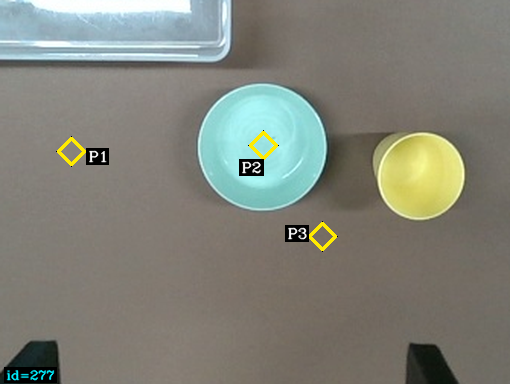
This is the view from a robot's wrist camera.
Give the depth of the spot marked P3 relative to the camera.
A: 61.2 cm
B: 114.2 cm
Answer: A: 61.2 cm
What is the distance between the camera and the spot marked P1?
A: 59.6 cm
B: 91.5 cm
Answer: A: 59.6 cm
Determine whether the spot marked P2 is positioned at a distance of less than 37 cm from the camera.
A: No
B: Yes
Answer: A: No
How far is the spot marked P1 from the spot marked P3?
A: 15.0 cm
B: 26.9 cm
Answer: B: 26.9 cm
